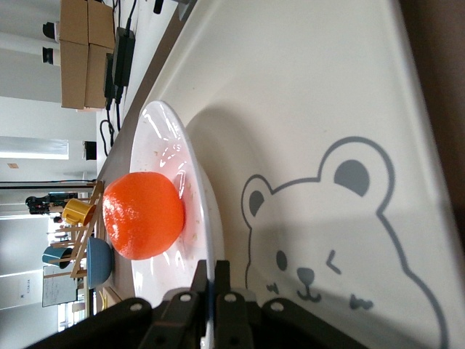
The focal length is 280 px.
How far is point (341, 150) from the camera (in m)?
0.12
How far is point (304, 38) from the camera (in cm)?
14.1
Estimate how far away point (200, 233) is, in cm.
21.9
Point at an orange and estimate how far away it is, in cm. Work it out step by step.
Location: (142, 203)
Opposite edges: (128, 173), (158, 254)
Size in the image = sqrt((158 - 128)^2 + (254 - 173)^2) = 86 px
True size ≈ 7.2 cm
Depth = focal length * true size / size in the image = 280 * 7.2 / 86 = 23.4 cm
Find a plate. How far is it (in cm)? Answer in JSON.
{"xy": [162, 148], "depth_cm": 25.9}
